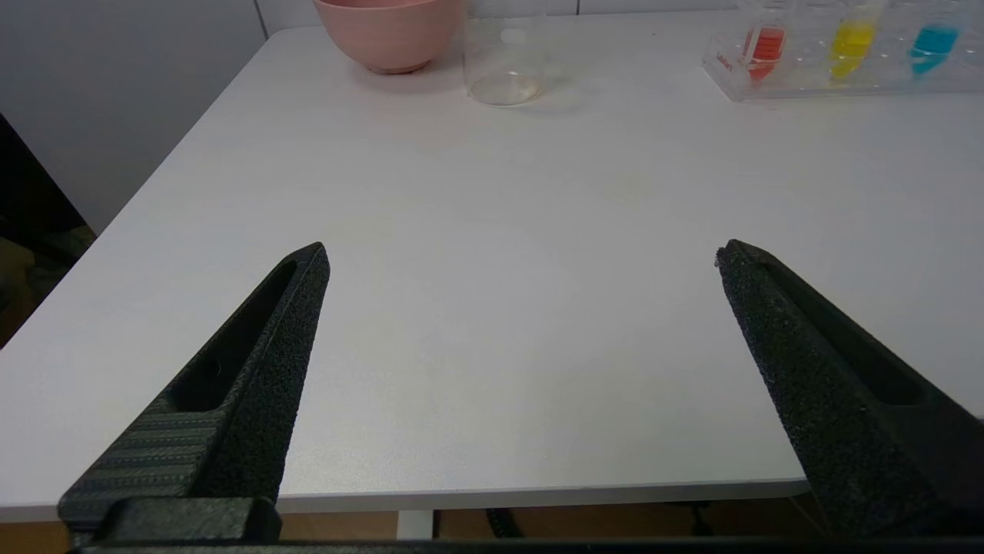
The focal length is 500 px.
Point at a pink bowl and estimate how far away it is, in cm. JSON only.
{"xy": [390, 33], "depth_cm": 45.6}
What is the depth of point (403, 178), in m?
0.38
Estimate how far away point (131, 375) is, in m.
0.26
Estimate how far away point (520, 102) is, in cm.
44.9
